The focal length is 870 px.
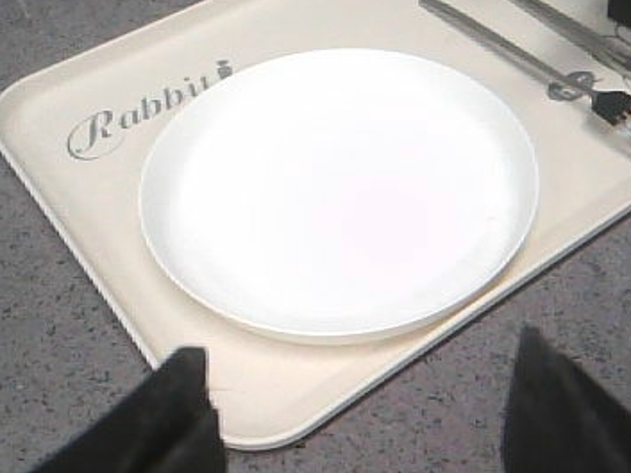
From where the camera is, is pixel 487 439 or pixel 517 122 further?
pixel 517 122

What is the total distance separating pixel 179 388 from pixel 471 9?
1.451ft

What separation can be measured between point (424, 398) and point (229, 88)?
7.67 inches

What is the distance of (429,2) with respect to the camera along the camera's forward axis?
51.0 cm

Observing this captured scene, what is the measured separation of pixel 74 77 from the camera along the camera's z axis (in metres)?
0.489

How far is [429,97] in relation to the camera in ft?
1.457

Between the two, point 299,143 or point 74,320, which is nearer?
point 74,320

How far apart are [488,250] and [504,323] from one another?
3.4 cm

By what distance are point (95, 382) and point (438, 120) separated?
0.204 m

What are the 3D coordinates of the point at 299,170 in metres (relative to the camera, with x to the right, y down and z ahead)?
(-0.008, -0.032, 0.425)

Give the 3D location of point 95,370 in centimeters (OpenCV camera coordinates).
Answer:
(-8.9, 5.5, 36.8)

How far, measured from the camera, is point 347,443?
1.099 feet

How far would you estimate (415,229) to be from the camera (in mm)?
393

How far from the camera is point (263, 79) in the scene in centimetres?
45.4

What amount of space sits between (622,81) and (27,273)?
31.0 centimetres

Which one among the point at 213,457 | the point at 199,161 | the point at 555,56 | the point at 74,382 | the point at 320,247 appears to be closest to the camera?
the point at 213,457

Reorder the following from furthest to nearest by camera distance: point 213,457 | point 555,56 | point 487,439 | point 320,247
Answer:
point 555,56
point 320,247
point 487,439
point 213,457

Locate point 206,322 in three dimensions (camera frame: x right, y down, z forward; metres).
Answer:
(-0.046, 0.036, 0.376)

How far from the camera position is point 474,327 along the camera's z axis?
1.190 feet

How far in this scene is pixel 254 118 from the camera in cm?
44.9

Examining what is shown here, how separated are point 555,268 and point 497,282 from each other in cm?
2.8

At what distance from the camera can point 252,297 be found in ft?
1.242

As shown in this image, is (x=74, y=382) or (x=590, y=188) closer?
(x=74, y=382)
